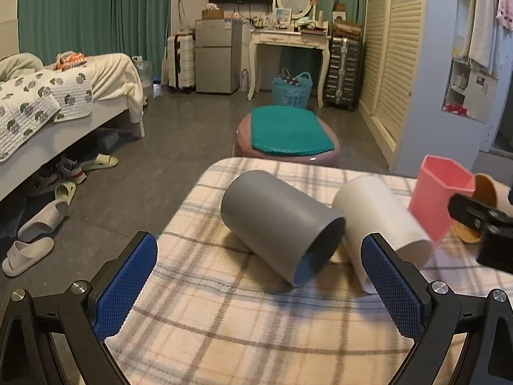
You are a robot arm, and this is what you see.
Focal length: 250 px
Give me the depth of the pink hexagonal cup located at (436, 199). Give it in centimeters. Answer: 18.7 centimeters.
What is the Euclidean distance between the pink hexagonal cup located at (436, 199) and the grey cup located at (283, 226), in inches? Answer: 5.8 inches.
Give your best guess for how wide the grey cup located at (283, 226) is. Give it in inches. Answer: 2.5 inches.
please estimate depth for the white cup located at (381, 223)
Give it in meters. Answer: 0.181 meters.
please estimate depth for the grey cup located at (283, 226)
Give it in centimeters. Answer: 18.4 centimeters.
